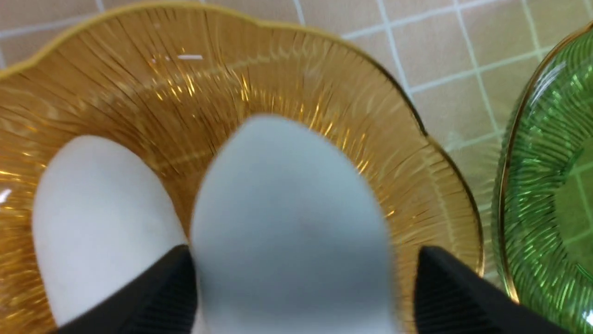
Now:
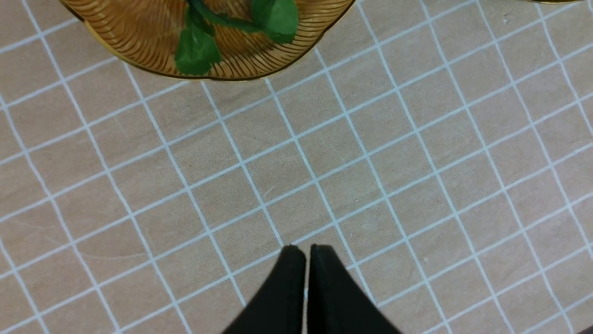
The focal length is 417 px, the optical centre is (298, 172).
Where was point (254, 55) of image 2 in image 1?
out of view
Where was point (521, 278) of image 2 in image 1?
out of view
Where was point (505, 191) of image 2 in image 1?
out of view
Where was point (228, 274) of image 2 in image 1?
out of view
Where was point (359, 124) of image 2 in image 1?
out of view
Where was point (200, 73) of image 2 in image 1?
out of view
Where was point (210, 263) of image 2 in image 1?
out of view
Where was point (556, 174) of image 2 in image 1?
out of view
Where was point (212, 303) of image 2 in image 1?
out of view
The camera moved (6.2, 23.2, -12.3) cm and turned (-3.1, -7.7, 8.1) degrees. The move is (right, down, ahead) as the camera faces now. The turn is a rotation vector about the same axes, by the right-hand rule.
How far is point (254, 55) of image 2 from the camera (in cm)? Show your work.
Match in image 1: out of view, so can't triangulate
Depth ≈ 32.9 cm
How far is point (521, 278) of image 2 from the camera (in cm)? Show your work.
Match in image 1: out of view, so can't triangulate
Depth ≈ 36.1 cm
